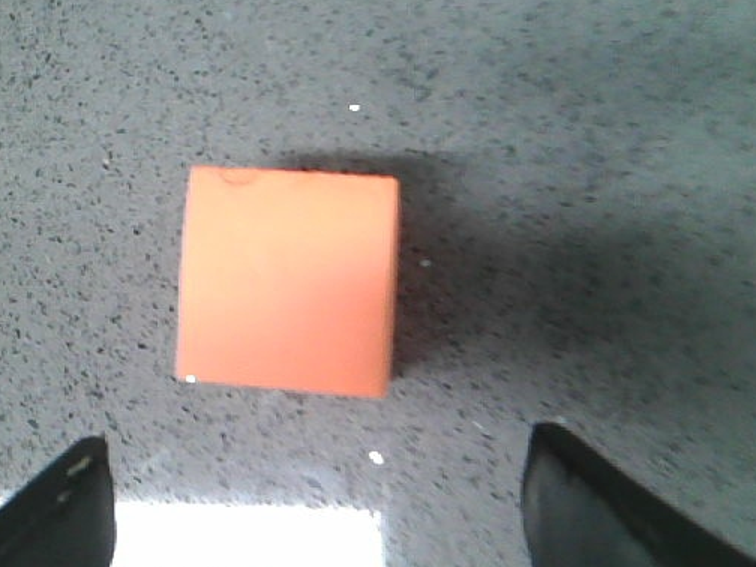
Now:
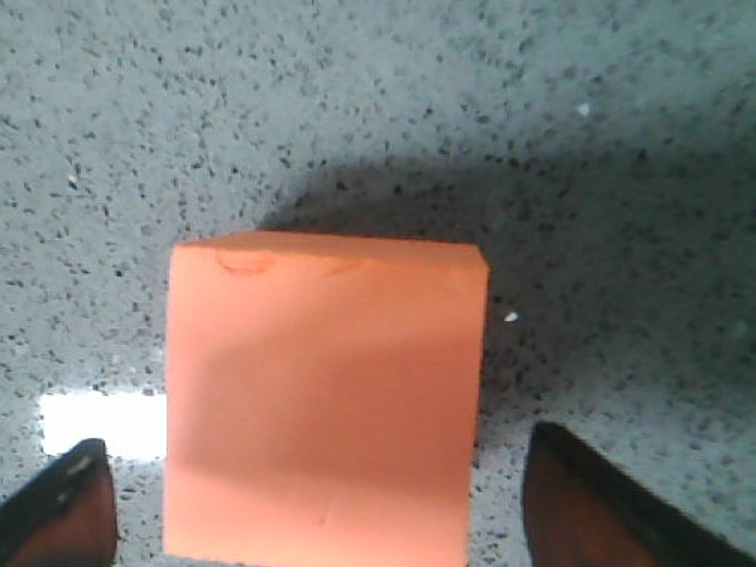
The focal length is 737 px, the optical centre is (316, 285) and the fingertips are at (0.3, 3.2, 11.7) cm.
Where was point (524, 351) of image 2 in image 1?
[435, 288]
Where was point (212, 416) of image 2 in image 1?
[213, 279]
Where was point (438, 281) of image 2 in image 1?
[365, 189]
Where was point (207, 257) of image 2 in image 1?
[214, 173]
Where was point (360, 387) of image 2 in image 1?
[313, 258]
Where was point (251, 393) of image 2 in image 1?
[240, 263]
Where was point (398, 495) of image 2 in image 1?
[339, 331]
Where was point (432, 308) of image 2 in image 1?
[362, 206]
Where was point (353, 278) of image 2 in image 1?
[310, 186]
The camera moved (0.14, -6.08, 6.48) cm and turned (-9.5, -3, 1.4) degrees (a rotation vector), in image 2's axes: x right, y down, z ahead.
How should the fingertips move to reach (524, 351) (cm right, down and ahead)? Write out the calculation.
Same point in image 1: (435, 288)
Lens distortion: small
Corrected for the turn = (435, 288) rotated by (9.5, 3, -1.4) degrees = (475, 161)
Parallax in y = 161 - 351 = -190 px
Pixels from centre = 161 - 285 = -124 px
Depth = (focal length * move down - pixels from centre * move ahead) / parallax = (737 * (-6.08) - (-124) * 6.48) / (-190) = (-4480.96 - (-803.52)) / (-190) = -3677.44 / (-190) = 19.4 cm
Right of the camera = (x - centre x) * depth / focal length = (524 - 316) * 19.4 / 737 = 5.5 cm
Down from the camera = (y - centre y) * depth / focal length = (351 - 285) * 19.4 / 737 = 1.7 cm
From the fingertips = (right, down, depth) - fingertips = (5.5, 1.7, 19.4) - (0.3, 3.2, 11.7) = (5.2, -1.5, 7.7) cm
Would closing now pinch that exact spot? no
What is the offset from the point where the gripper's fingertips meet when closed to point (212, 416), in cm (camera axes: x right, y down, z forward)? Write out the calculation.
Same point in image 1: (213, 279)
Lens distortion: small
Corrected for the turn = (213, 279) rotated by (9.5, 3, -1.4) degrees = (249, 158)
Parallax in y = 158 - 416 = -258 px
Pixels from centre = 158 - 285 = -127 px
Depth = (focal length * move down - pixels from centre * move ahead) / parallax = (737 * (-6.08) - (-127) * 6.48) / (-258) = (-4480.96 - (-822.96)) / (-258) = -3658 / (-258) = 14.2 cm
Right of the camera = (x - centre x) * depth / focal length = (212 - 316) * 14.2 / 737 = -2.0 cm
Down from the camera = (y - centre y) * depth / focal length = (416 - 285) * 14.2 / 737 = 2.5 cm
From the fingertips = (right, down, depth) - fingertips = (-2.0, 2.5, 14.2) - (0.3, 3.2, 11.7) = (-2.3, -0.7, 2.5) cm
Would closing now pinch that exact spot? no
